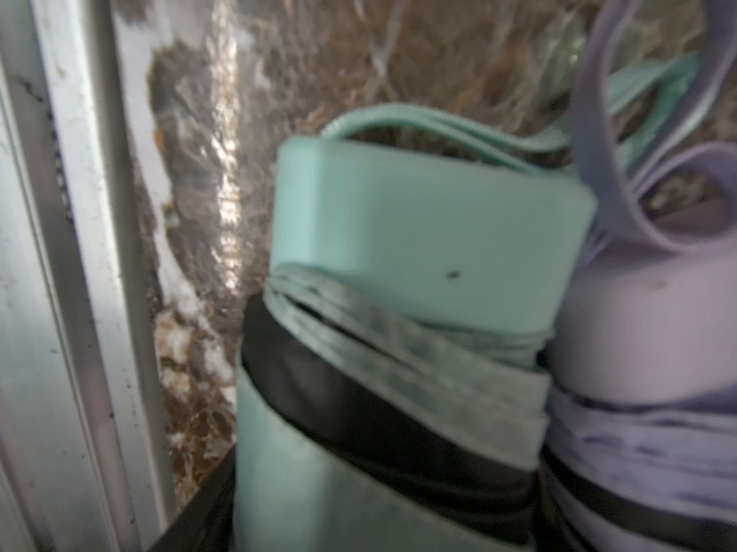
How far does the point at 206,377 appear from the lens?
83mm

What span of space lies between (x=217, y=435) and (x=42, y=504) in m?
0.068

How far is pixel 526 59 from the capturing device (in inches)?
2.52

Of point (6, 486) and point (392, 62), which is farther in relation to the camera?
point (6, 486)

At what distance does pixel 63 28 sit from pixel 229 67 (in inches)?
1.24

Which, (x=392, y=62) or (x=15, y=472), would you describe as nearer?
(x=392, y=62)

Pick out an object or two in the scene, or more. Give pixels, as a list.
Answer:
- lilac umbrella [669, 296]

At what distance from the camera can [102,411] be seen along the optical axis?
0.281 feet

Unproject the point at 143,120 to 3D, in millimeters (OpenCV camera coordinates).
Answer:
(-47, -30, 61)

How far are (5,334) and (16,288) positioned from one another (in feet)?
0.047

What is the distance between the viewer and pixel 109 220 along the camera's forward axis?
0.066 m

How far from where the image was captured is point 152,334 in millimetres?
77

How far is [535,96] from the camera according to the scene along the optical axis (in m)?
0.067

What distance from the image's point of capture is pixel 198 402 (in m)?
0.086

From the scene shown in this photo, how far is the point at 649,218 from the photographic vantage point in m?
0.079

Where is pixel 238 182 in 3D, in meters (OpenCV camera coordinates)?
(-0.029, -0.019, 0.066)
